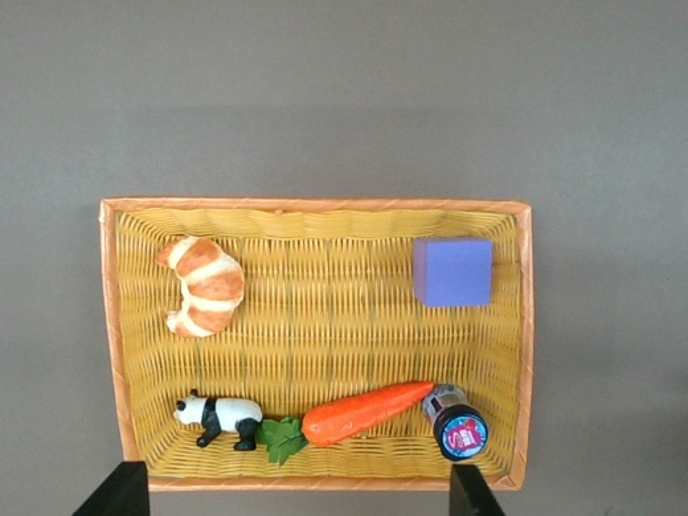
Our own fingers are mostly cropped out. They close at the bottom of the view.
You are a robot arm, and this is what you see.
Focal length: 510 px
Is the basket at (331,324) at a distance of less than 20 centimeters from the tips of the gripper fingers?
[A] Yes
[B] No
B
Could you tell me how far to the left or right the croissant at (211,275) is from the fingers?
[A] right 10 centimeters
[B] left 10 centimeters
B
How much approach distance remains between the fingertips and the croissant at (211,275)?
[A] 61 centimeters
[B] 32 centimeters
B
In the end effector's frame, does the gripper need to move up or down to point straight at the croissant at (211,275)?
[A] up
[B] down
A
